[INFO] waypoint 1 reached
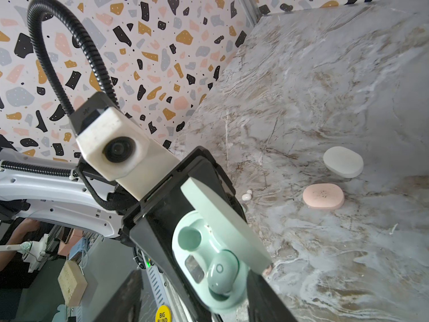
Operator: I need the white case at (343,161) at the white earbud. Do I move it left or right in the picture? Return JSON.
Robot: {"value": "left"}
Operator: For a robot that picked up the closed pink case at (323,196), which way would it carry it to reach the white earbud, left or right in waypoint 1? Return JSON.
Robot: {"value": "left"}
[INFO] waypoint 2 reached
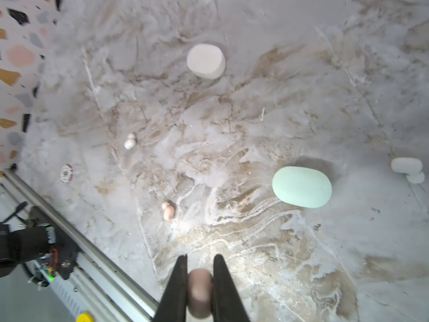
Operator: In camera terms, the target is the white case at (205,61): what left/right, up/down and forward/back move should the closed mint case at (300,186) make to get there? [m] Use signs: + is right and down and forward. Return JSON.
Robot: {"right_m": -0.104, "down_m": -0.162, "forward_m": 0.071}
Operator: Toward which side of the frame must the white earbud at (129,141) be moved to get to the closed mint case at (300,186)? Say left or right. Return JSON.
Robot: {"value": "right"}
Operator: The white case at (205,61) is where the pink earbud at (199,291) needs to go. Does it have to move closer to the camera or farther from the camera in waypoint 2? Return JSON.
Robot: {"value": "farther"}
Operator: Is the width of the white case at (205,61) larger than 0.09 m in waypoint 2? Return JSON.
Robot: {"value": false}
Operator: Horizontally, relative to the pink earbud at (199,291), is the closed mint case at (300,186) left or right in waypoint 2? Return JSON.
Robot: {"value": "right"}
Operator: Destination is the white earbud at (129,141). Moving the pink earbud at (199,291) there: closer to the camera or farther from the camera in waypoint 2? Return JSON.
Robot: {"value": "farther"}
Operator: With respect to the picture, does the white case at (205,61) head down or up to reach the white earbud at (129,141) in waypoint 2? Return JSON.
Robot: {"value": "down"}
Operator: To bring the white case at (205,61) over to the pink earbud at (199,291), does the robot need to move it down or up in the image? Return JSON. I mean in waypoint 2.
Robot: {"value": "down"}
